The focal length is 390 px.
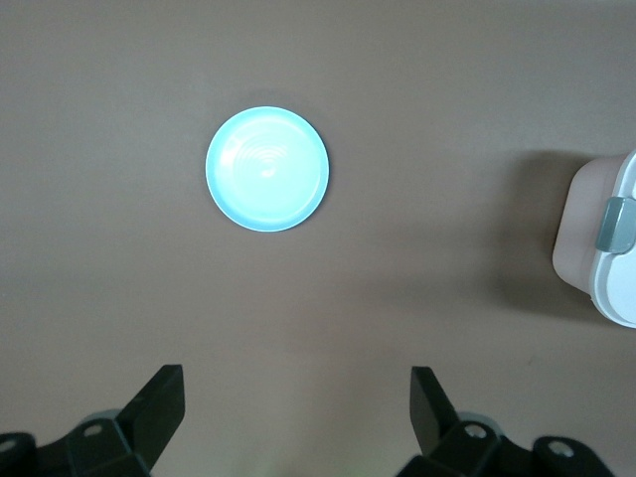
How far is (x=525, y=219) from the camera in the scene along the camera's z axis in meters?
0.602

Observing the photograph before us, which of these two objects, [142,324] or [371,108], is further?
[142,324]

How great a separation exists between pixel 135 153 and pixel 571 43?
676 mm

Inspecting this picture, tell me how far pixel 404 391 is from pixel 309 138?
0.443 m

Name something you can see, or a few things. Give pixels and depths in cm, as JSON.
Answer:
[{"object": "light blue plate", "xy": [267, 168], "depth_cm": 59.0}]

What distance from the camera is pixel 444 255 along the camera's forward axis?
2.012ft

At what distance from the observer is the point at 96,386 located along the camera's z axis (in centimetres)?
65.9

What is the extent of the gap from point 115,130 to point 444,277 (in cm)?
56.6

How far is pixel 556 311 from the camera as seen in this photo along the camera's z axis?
625 millimetres

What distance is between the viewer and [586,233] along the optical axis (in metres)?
0.509

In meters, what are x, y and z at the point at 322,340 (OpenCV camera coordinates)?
(0.002, 0.162, 0.639)

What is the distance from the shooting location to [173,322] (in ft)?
2.096

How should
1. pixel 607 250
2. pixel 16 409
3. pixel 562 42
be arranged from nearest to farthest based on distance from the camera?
pixel 607 250
pixel 562 42
pixel 16 409

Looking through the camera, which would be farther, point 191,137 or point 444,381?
point 444,381

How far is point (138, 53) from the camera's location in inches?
22.57

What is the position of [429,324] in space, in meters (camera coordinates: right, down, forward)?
(0.178, 0.134, 0.631)

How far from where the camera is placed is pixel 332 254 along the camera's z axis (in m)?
0.616

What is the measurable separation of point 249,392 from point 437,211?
1.422ft
